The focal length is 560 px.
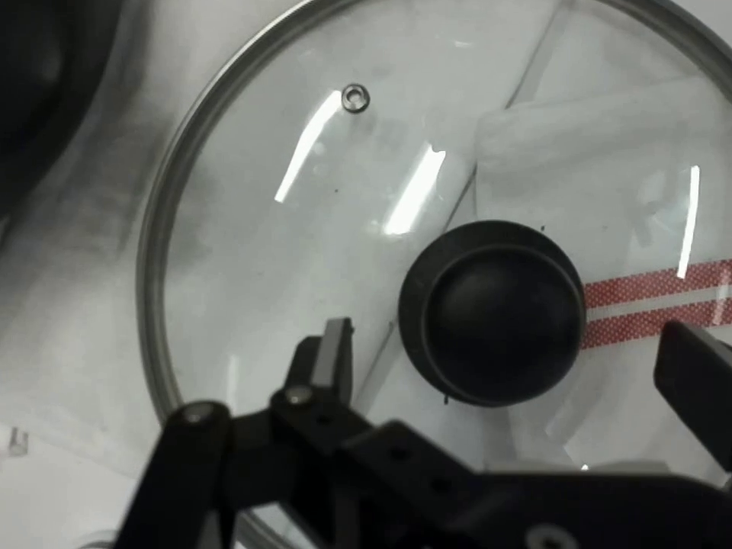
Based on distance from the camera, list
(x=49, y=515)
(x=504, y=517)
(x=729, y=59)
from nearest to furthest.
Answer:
(x=504, y=517) < (x=729, y=59) < (x=49, y=515)

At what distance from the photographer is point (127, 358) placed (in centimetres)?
22.3

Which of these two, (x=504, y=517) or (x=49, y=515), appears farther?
(x=49, y=515)

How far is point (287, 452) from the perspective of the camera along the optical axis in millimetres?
113

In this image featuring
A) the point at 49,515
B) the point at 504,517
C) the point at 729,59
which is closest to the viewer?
the point at 504,517

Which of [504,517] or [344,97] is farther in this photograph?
[344,97]

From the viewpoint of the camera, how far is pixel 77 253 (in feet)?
0.725

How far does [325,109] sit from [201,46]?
52 millimetres

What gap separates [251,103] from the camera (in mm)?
215

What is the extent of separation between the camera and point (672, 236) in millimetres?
211

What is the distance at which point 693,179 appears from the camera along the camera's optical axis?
0.684ft

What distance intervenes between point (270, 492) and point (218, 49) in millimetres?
167

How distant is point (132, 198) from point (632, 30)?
0.203 m

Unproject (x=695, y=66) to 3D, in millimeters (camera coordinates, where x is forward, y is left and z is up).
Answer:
(206, -126, 79)

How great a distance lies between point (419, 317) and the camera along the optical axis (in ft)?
0.557

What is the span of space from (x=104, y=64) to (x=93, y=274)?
7.7cm

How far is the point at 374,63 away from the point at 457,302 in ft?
0.337

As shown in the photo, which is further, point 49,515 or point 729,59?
point 49,515

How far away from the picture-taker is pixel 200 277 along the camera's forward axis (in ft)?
0.721

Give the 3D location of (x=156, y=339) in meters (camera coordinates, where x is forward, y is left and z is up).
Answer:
(0.218, 0.080, -0.025)

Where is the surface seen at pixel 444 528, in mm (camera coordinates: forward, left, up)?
(77, -11, -35)

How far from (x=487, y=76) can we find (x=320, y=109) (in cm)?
6.5

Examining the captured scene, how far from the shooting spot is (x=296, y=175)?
21.5 centimetres
